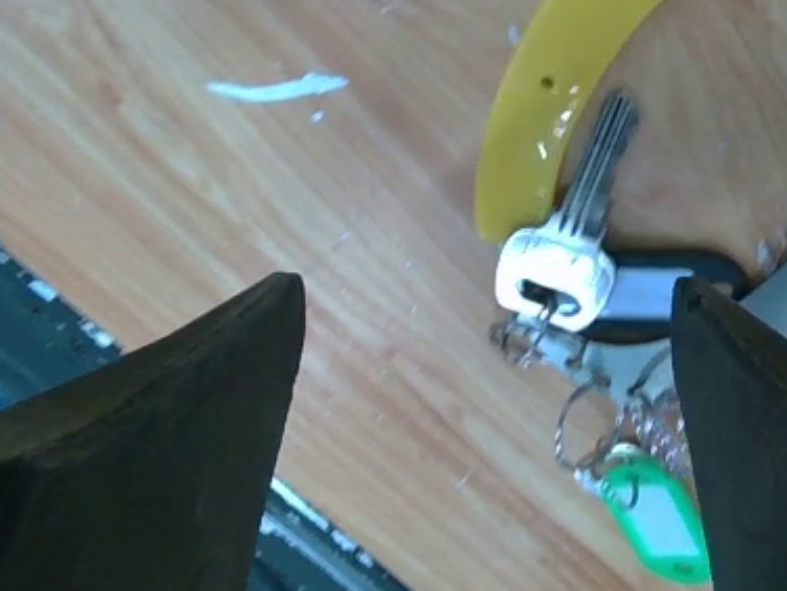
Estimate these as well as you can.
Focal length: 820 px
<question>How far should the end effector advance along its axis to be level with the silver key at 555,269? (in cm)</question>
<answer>roughly 1.7 cm</answer>
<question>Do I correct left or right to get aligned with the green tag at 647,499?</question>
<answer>right</answer>
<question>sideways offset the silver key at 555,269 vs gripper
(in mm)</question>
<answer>right by 14 mm</answer>
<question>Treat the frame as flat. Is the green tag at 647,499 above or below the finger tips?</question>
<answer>below</answer>
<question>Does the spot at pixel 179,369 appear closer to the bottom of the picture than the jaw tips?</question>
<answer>yes</answer>
